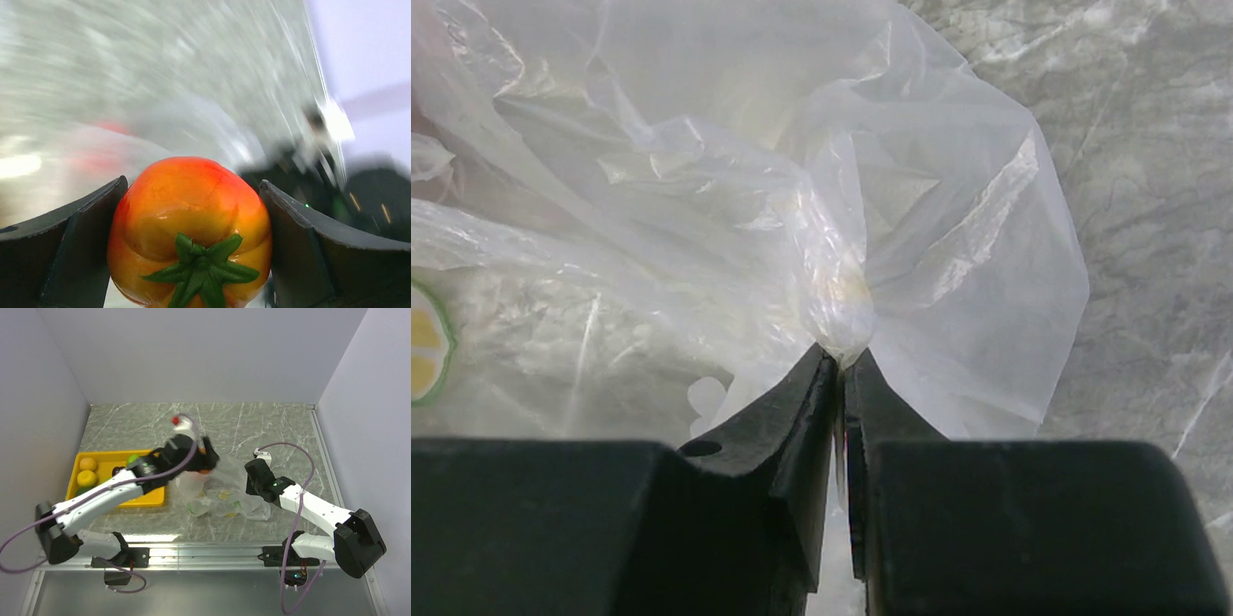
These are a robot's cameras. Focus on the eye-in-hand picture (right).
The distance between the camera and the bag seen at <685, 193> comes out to 200 mm.
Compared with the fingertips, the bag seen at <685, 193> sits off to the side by 61 mm left.
